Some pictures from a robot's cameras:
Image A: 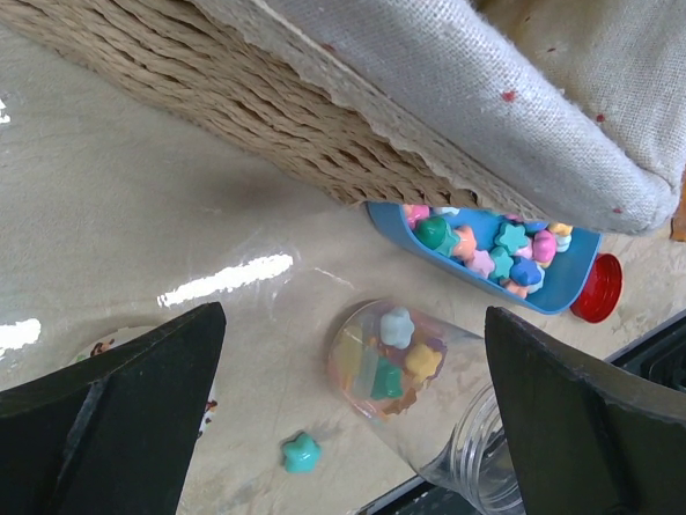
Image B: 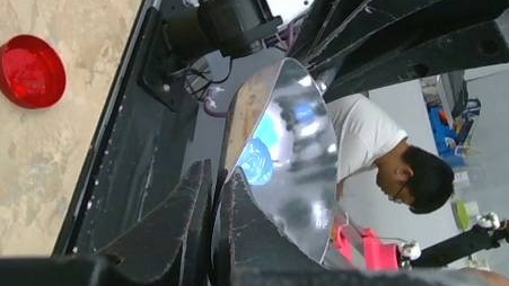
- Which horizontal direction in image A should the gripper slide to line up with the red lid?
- Right
